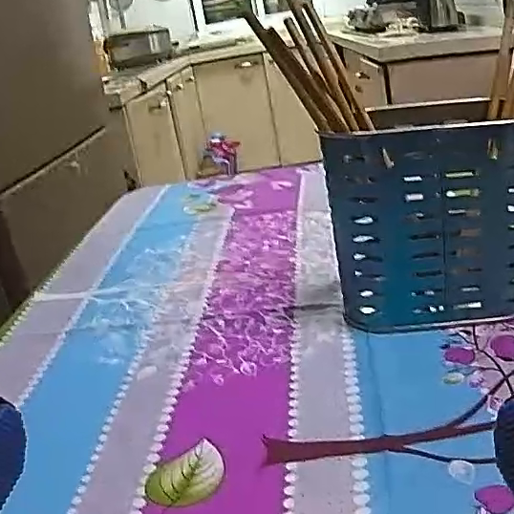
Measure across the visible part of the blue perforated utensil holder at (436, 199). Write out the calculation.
True size: about 16.0 cm
Opposite edges: (429, 103), (454, 324)
Size in the image = sqrt((454 - 429)^2 + (324 - 103)^2) = 222 px
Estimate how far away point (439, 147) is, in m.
0.347
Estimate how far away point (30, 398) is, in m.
0.394
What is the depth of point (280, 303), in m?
0.469
